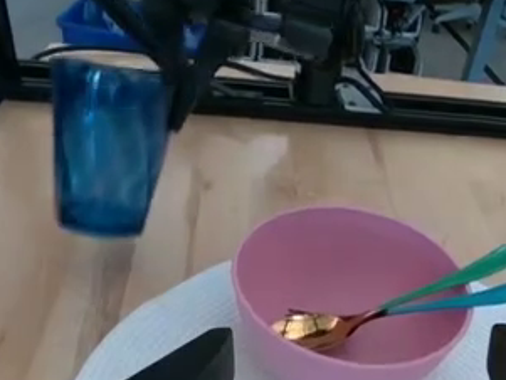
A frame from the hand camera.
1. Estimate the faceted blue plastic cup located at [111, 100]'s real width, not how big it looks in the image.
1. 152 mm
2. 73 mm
2
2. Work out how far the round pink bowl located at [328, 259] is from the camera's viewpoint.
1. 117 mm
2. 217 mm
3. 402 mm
3
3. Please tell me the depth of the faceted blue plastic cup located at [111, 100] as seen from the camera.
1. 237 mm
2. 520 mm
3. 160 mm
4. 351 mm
4
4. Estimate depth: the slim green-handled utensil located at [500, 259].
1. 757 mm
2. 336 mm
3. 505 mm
2
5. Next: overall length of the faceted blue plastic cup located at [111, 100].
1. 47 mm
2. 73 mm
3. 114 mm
3
